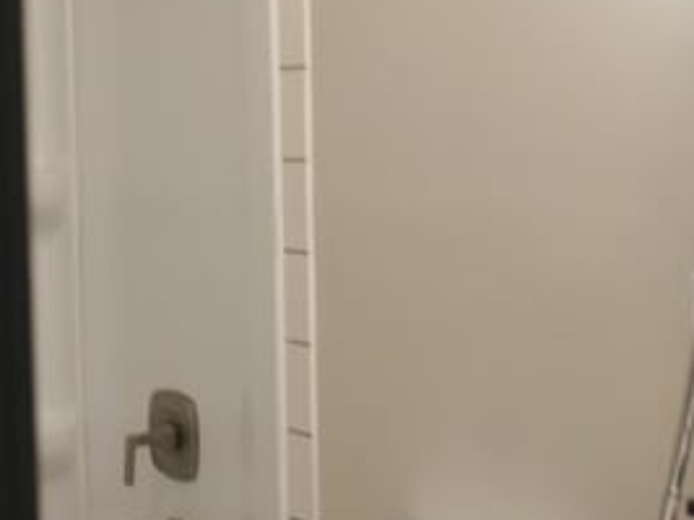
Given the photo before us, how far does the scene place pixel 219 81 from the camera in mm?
2642

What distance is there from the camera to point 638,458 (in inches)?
78.7

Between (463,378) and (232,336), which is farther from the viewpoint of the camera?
(232,336)

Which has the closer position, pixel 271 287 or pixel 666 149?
pixel 666 149

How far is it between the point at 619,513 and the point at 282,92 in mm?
899

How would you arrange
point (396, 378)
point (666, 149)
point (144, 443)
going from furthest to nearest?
point (144, 443) → point (396, 378) → point (666, 149)

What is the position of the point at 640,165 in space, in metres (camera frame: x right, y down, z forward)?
(0.37, -0.12, 1.97)

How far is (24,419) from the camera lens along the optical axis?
1.55 ft

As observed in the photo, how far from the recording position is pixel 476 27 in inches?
85.8

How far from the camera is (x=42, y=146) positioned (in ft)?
9.72

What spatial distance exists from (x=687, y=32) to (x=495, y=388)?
0.58 meters

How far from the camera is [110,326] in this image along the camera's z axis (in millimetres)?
2962

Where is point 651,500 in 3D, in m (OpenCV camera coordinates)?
(0.38, 0.30, 1.99)

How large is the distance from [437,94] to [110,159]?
899 mm

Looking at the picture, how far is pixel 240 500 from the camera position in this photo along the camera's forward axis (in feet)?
8.74

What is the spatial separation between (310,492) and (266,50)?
72 centimetres

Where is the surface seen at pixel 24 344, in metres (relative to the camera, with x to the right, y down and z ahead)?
(-0.10, 0.03, 0.47)

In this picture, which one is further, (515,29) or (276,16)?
(276,16)

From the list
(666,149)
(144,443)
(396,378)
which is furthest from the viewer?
(144,443)

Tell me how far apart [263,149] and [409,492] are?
61cm

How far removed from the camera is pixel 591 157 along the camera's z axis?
2.03 meters

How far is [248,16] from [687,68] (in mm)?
889

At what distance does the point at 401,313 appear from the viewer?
2.33 metres
